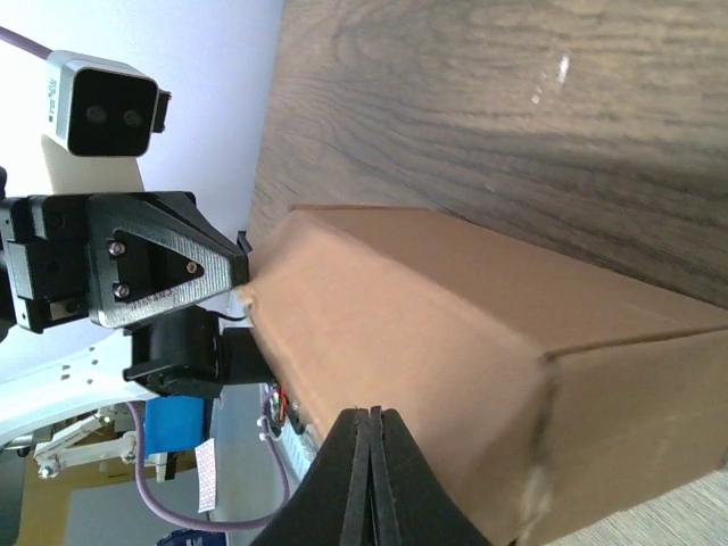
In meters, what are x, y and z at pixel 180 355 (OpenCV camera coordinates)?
(-0.169, 0.077, 0.412)

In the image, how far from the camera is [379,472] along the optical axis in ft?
0.21

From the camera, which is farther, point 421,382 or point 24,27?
point 24,27

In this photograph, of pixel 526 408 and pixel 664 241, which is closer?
pixel 526 408

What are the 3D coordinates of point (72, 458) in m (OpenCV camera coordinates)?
(-0.823, 0.529, 1.248)

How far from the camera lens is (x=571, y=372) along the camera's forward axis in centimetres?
9.3

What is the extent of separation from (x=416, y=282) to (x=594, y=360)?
0.05m

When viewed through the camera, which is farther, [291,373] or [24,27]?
[24,27]

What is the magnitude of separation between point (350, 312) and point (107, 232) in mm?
138

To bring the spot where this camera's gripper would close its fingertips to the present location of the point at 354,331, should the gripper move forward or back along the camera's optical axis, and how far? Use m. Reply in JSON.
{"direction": "forward", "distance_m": 0.045}

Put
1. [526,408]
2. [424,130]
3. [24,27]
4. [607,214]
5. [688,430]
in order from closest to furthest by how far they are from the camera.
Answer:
[526,408]
[688,430]
[607,214]
[424,130]
[24,27]

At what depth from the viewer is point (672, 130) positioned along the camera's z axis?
15.9 centimetres

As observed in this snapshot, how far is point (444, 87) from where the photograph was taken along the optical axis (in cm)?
27.7

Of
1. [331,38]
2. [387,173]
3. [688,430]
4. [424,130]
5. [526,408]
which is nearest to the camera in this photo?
[526,408]

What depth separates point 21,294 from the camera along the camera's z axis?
20.7cm

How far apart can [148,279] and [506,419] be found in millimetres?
195

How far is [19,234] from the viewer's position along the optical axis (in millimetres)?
199

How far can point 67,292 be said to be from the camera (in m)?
0.22

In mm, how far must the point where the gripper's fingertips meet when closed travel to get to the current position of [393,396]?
21

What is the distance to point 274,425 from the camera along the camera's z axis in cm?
51.8

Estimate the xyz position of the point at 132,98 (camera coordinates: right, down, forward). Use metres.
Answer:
(-0.112, -0.085, 0.215)

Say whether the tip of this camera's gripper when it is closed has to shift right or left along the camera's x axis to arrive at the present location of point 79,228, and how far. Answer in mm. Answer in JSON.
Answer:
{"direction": "left", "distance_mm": 136}

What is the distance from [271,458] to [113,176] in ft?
1.35

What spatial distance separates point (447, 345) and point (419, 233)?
95mm

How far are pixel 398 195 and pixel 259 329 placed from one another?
0.567 ft

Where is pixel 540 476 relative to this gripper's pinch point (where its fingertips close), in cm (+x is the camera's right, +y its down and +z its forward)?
(3.8, 1.1, 0.3)

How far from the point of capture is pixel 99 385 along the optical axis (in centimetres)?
41.1
